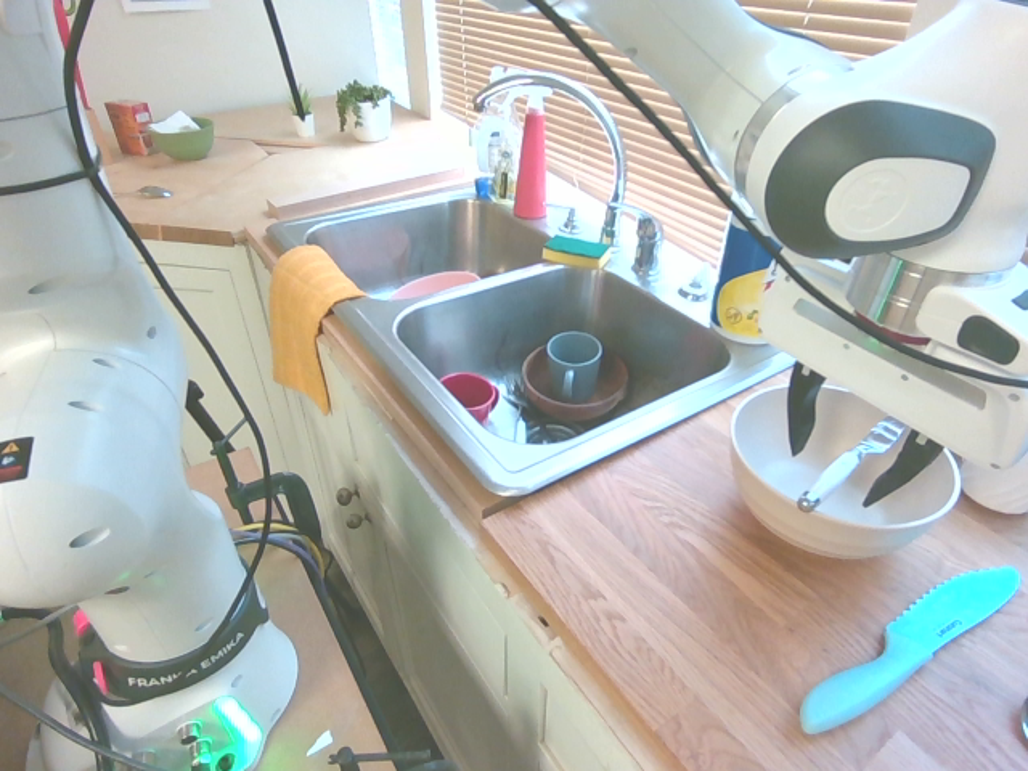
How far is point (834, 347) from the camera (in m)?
0.464
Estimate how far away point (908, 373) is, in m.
0.424
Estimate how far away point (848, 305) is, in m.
0.442
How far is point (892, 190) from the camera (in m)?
0.313
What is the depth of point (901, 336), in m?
0.407
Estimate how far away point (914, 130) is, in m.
0.298
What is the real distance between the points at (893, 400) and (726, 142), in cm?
21.6
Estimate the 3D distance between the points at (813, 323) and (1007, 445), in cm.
14.3
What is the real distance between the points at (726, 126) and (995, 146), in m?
0.135
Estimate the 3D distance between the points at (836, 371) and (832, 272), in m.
0.074
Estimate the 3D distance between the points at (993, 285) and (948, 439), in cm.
10.8
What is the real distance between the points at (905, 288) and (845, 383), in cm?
10.6
